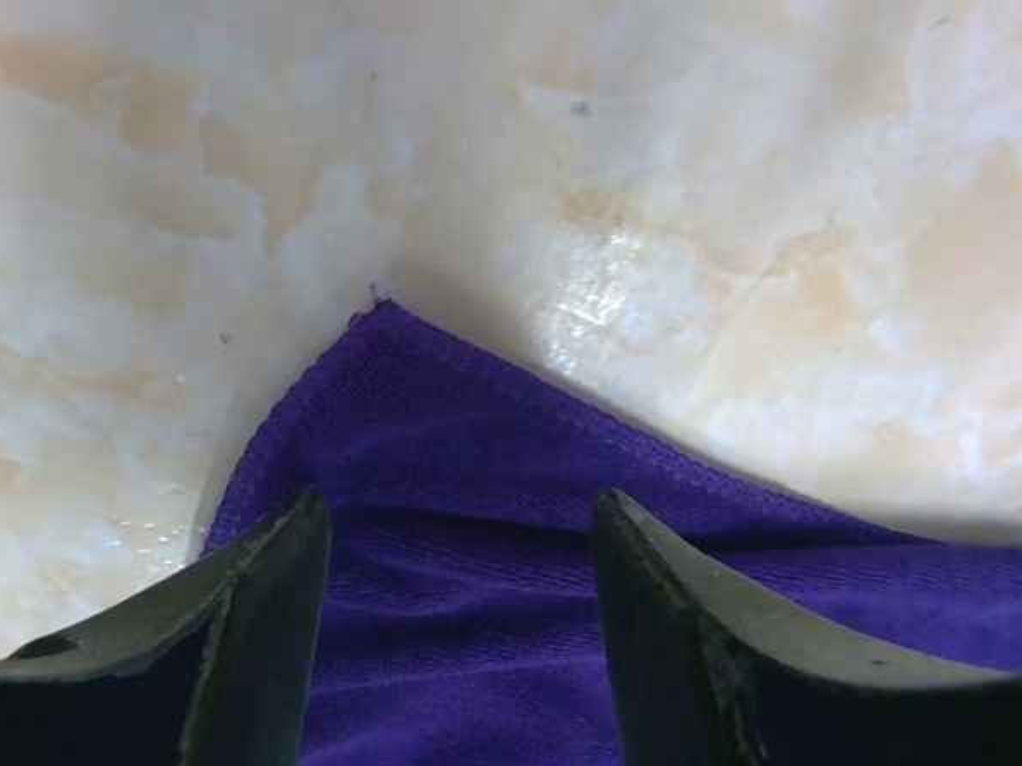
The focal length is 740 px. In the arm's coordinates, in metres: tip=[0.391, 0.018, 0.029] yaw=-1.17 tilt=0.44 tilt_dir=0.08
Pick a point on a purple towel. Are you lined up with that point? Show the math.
Purple towel: at (454, 455)
Spot straight below the gripper: (449, 473)
Offset right in the image ≈ 0.002 m
Offset up in the image ≈ 0.004 m
Image right, in the arm's axes = (cos(yaw), sin(yaw)) = (cos(-1.17), sin(-1.17)) = (0.390, -0.921)
Image up, in the arm's axes = (-sin(yaw), cos(yaw)) = (0.921, 0.390)
Move = offset right × image right + offset up × image up = 0.002 × (0.390, -0.921) + 0.004 × (0.921, 0.390) = (0.004, 0.000) m
New position = tip + move = (0.391, 0.018) + (0.004, 0.000) = (0.395, 0.018) m
Distance to move = √(0.004² + 0.000²) = 0.004 m
Lined up (within 0.02 m)? 0.004 < 0.02, so yes
